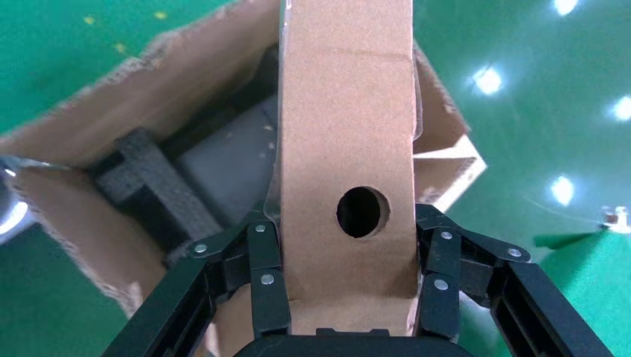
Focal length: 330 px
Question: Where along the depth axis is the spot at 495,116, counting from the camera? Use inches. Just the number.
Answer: 26.6

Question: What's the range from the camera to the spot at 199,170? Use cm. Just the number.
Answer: 54.3

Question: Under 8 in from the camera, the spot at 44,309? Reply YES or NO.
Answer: NO.

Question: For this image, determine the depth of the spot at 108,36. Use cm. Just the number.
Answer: 47.9

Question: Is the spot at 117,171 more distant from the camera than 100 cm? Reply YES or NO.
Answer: NO.

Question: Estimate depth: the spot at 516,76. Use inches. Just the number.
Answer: 26.8

